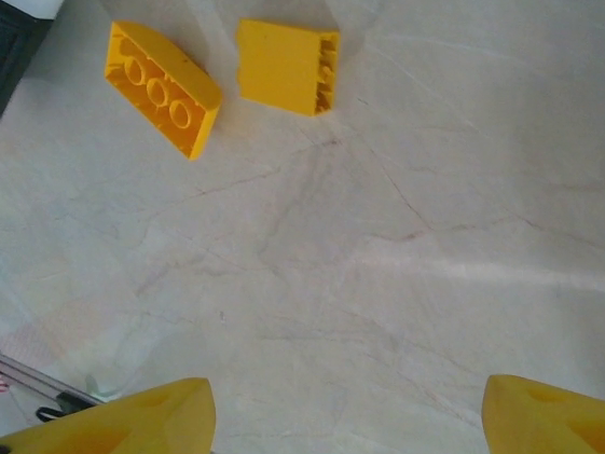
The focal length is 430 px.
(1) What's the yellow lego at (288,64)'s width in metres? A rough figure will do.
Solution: Roughly 0.04 metres.
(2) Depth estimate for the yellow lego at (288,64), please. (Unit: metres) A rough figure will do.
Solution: Roughly 0.16 metres.
